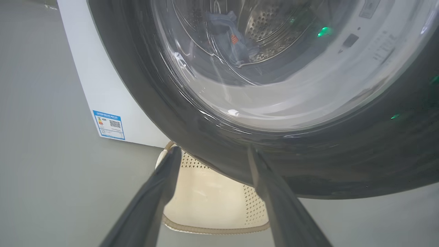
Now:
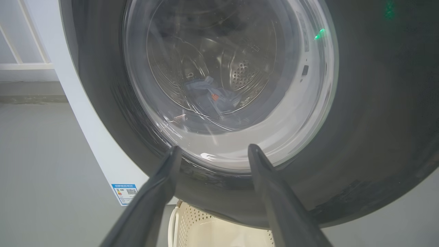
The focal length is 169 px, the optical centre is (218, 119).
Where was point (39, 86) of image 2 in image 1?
out of view
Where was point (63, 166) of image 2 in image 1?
[32, 81]
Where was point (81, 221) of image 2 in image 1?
[54, 144]
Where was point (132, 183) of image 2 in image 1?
[118, 115]
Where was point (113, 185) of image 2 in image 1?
[94, 112]
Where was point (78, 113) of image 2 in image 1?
[63, 10]
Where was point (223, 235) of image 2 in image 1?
[203, 180]
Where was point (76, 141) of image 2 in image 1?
[49, 56]
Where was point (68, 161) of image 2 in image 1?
[38, 77]
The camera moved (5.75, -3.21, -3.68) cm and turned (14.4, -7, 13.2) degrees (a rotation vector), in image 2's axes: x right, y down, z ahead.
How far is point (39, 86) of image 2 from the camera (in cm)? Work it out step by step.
In image 1: out of view, so can't triangulate
Depth by eye ≈ 93.2 cm
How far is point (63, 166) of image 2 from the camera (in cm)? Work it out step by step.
In image 1: (32, 81)
Lens distortion: too large to triangulate
Depth by eye ≈ 64.1 cm
